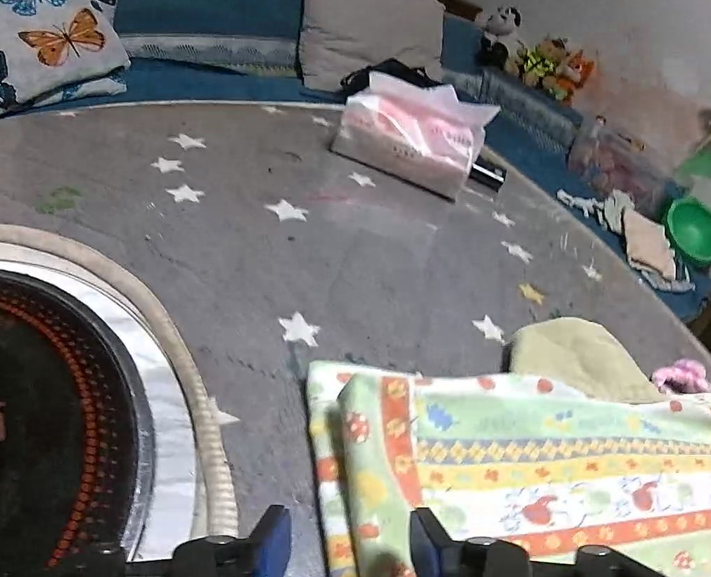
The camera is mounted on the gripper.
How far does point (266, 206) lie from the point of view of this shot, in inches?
about 14.3 in

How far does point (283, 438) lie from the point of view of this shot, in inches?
about 8.5 in

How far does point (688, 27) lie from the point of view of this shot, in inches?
about 61.7 in

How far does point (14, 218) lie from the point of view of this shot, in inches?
about 11.1 in

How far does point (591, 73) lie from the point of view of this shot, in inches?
about 78.1 in

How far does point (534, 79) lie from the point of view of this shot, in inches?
about 83.5 in

